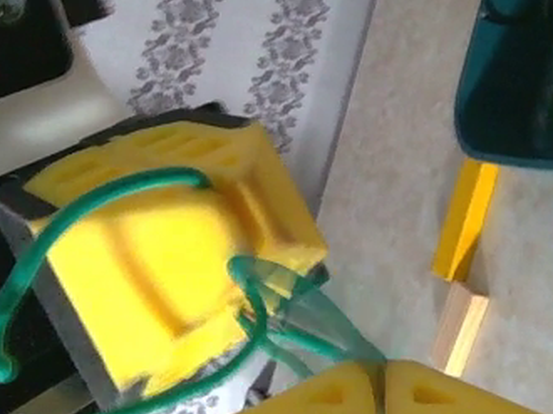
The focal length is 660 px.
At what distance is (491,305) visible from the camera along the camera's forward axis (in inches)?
17.27

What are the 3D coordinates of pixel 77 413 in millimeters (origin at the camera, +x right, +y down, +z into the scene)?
(-49, 52, 181)

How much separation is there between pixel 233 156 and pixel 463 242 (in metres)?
0.370

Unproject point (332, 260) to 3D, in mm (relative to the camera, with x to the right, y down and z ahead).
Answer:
(62, 57, 714)

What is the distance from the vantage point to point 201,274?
0.116 meters

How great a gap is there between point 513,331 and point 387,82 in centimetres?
35.0

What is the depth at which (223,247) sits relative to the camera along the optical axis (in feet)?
0.374

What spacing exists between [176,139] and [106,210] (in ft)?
0.126

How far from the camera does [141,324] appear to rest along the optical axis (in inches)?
4.69

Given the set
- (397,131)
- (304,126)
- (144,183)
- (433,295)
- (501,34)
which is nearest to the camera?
(144,183)

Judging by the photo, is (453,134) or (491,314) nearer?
(491,314)

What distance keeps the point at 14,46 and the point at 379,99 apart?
562 mm

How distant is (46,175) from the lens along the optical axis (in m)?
0.154

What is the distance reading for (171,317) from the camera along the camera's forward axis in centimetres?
11.8

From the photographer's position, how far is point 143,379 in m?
0.125

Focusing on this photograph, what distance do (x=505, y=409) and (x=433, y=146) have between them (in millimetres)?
508

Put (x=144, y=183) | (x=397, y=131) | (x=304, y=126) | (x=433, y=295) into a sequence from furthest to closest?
(x=304, y=126) → (x=397, y=131) → (x=433, y=295) → (x=144, y=183)

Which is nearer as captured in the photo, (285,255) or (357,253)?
(285,255)

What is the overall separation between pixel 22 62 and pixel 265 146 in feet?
0.257

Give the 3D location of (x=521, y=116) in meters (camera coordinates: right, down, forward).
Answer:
(0.165, -0.061, 0.425)

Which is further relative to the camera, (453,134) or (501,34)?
(453,134)

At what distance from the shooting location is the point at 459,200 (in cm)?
47.7

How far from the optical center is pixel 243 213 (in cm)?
11.5
